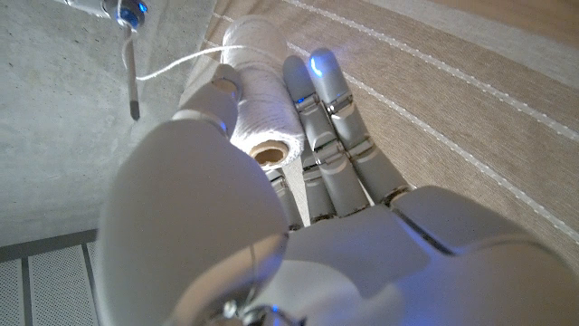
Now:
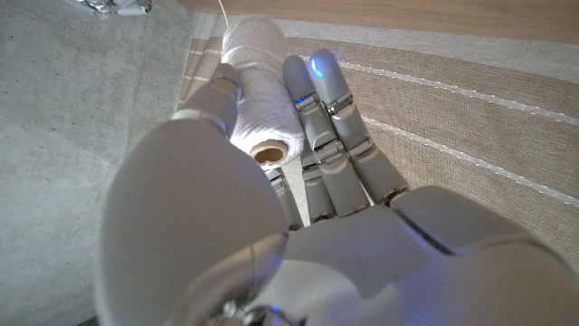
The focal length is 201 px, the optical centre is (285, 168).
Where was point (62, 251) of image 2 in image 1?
[79, 164]
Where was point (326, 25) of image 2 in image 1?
out of view
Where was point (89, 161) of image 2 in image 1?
[108, 83]
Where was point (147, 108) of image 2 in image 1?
[171, 40]
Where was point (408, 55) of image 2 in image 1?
[464, 46]
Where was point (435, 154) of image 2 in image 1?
[459, 161]
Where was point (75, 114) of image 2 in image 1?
[98, 30]
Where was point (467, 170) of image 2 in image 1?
[486, 186]
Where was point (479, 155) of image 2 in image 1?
[505, 174]
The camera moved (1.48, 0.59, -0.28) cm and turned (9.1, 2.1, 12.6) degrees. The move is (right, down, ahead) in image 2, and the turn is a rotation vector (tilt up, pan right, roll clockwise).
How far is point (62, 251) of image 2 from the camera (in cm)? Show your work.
Same point in image 1: (79, 164)
Lens distortion: small, but non-square pixels can throw off triangulation
Depth by eye: about 88.3 cm
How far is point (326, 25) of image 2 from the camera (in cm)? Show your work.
Same point in image 1: out of view, so can't triangulate
Depth by eye: about 56.8 cm
